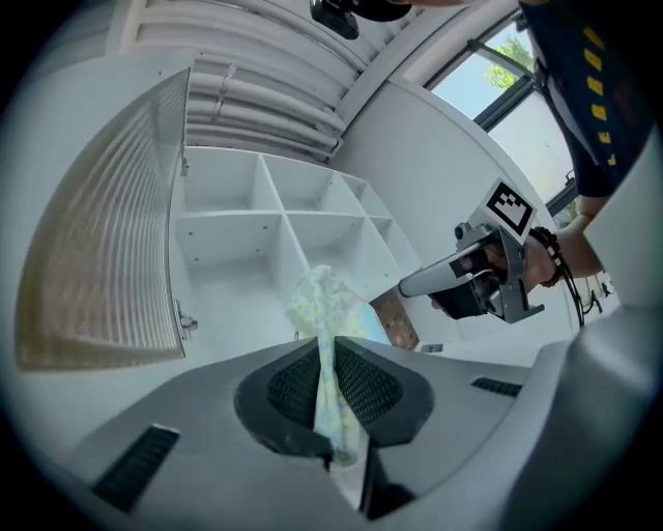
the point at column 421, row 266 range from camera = 808 millimeters
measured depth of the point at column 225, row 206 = 589 millimeters
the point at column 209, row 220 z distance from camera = 313 millimeters
